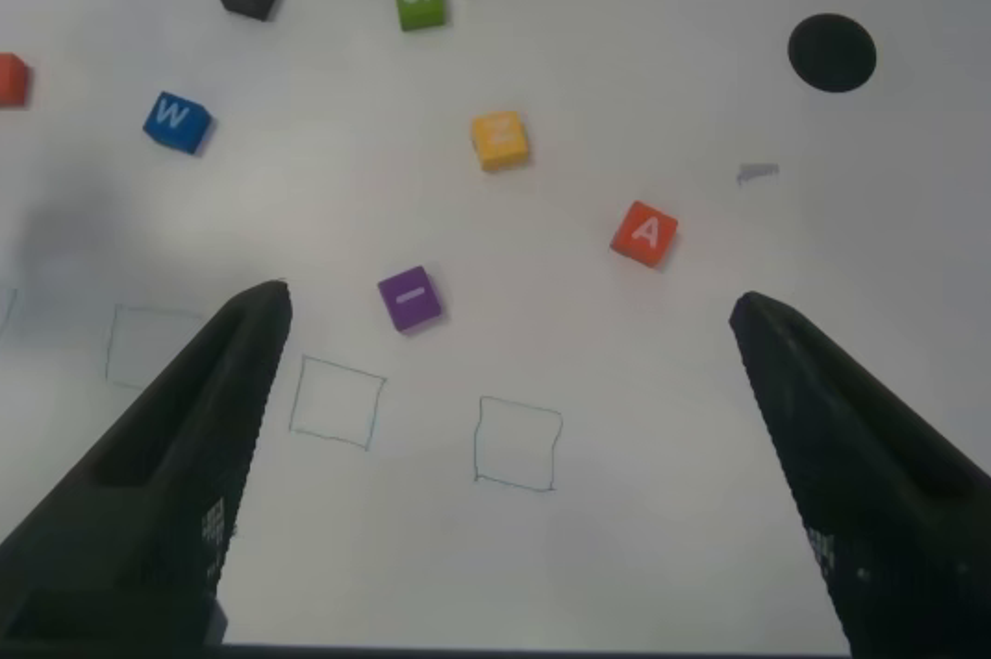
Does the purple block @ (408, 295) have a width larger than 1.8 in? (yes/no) No
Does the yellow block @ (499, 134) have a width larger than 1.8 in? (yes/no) No
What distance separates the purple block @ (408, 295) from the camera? Roughly 14.1 in from the viewpoint.
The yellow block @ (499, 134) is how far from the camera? It's roughly 14.8 in from the lens.
